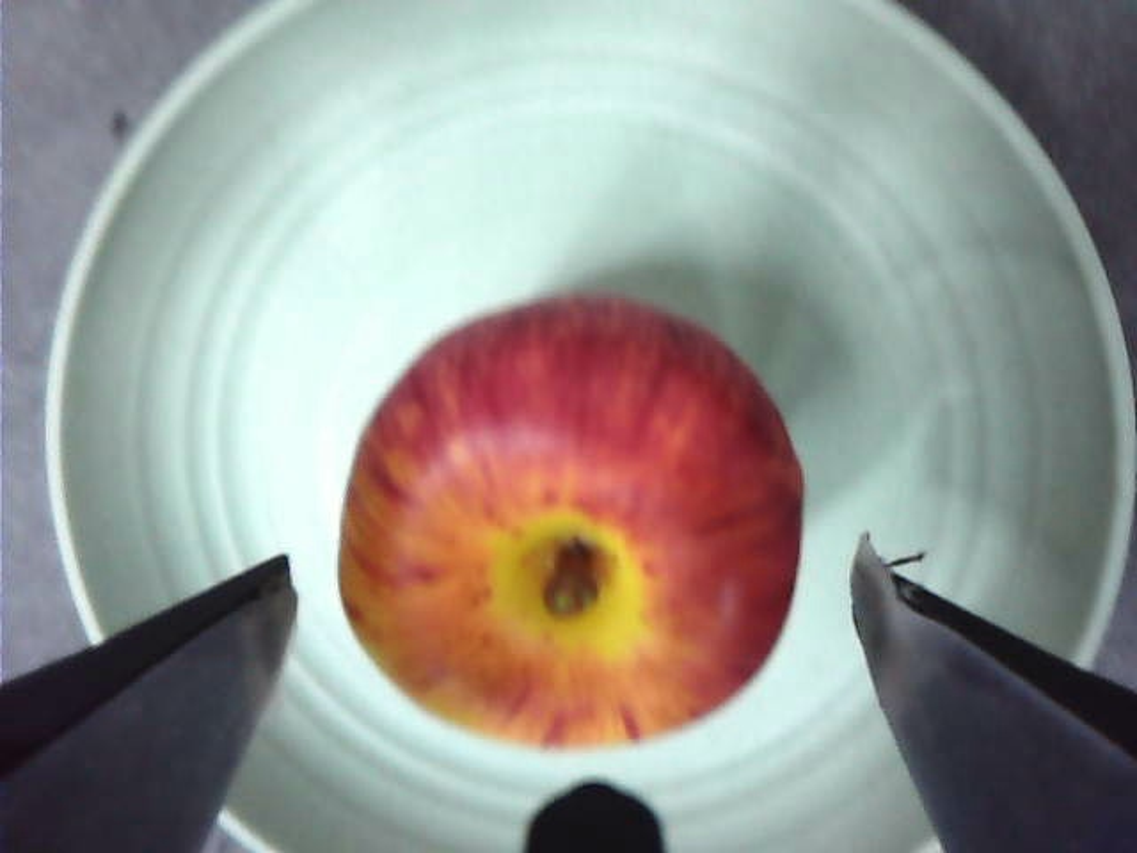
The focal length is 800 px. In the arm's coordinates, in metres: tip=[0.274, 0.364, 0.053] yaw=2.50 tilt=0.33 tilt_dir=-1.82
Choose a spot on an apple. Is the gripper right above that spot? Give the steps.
Apple: pixel (571, 542)
Going straight down, the gripper lands at: (581, 578)
Offset right in the picture: about 0.002 m
Offset up in the picture: about 0.011 m
Picture right, in the arm's axes = (cos(yaw), sin(yaw)) = (cos(2.50), sin(2.50)) = (-0.801, 0.598)
Picture up, in the arm's axes = (-sin(yaw), cos(yaw)) = (-0.598, -0.801)
Move = offset right * picture right + offset up * picture up = 0.002 * (-0.801, 0.598) + 0.011 * (-0.598, -0.801) = (-0.008, -0.008) m
New position = tip + move = (0.274, 0.364) + (-0.008, -0.008) = (0.266, 0.356) m
Length of the move = sqrt((-0.008)^2 + (-0.008)^2) = 0.011 m
Lined up (within 0.02 m)? 0.011 < 0.02, so yes
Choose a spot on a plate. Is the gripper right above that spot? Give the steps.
Plate: pixel (791, 173)
Going straight down, the gripper lands at: (581, 578)
Offset right in the picture: about 0.036 m
Offset up in the picture: about 0.073 m
Picture right, in the arm's axes = (cos(yaw), sin(yaw)) = (cos(2.50), sin(2.50)) = (-0.801, 0.598)
Picture up, in the arm's axes = (-sin(yaw), cos(yaw)) = (-0.598, -0.801)
Move = offset right * picture right + offset up * picture up = 0.036 * (-0.801, 0.598) + 0.073 * (-0.598, -0.801) = (-0.072, -0.037) m
New position = tip + move = (0.274, 0.364) + (-0.072, -0.037) = (0.202, 0.327) m
Length of the move = sqrt((-0.072)^2 + (-0.037)^2) = 0.081 m
Lined up (within 0.02 m)? 0.081 >= 0.02, so no
